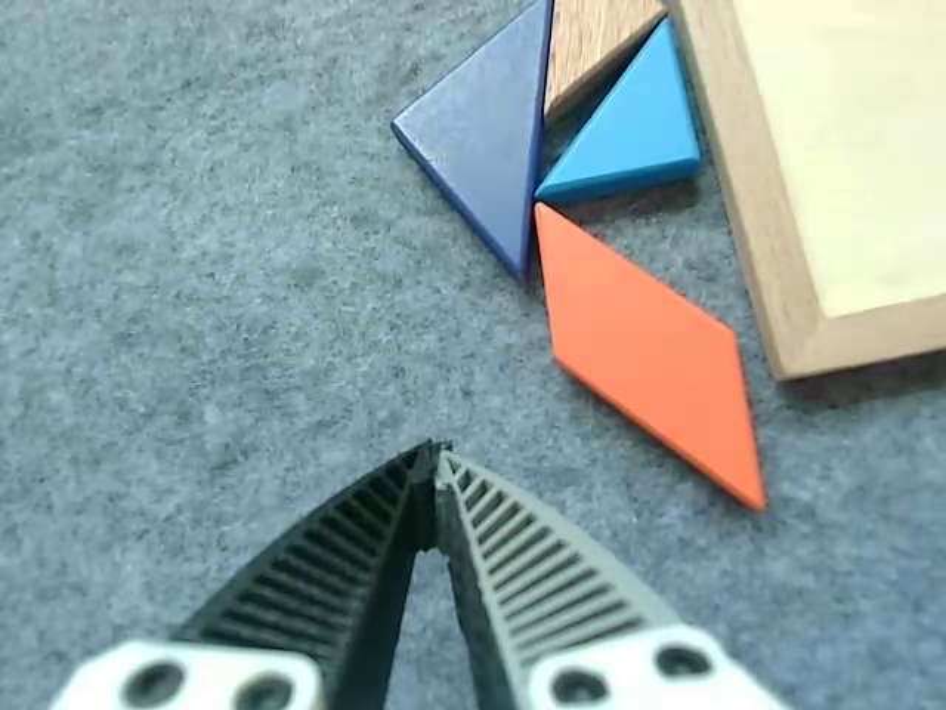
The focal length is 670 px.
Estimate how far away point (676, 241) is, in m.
0.143
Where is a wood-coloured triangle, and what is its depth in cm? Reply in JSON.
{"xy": [591, 46], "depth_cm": 14.4}
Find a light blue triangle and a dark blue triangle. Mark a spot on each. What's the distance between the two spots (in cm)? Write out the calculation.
Light blue triangle: at (630, 133), depth: about 13.9 cm
Dark blue triangle: at (481, 142), depth: about 14.5 cm
Difference in the image plane: about 3.1 cm
Depth difference = 14.5 - 13.9 = 0.6 cm
Distance = sqrt(difference in the image plane^2 + depth difference^2) = sqrt(3.1^2 + 0.6^2) = 3.2 cm
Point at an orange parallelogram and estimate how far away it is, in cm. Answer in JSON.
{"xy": [651, 355], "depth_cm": 13.2}
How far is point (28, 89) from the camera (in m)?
0.187
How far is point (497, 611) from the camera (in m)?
0.085
